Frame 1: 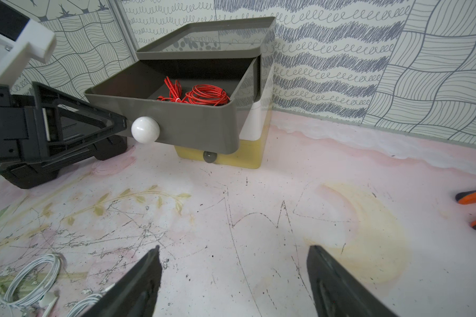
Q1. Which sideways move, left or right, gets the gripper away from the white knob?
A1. right

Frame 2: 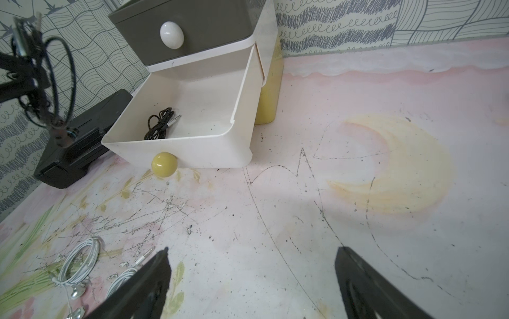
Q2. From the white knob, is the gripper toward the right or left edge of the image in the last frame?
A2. right

